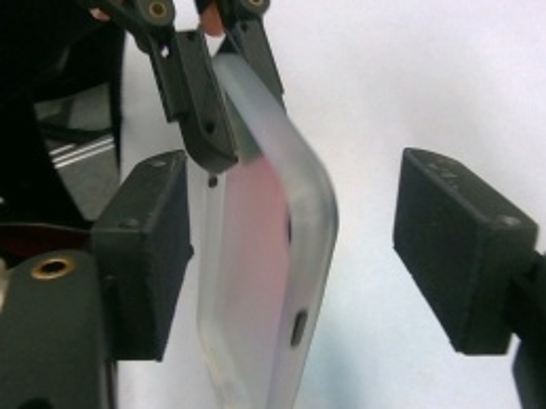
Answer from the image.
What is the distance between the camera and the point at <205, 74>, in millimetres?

137

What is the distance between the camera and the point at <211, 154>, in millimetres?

138

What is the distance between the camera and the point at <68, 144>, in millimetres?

1446

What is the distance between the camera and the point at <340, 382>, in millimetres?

229

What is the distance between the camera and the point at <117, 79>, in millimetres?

424

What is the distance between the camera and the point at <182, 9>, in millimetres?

442

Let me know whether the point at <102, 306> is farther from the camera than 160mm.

no

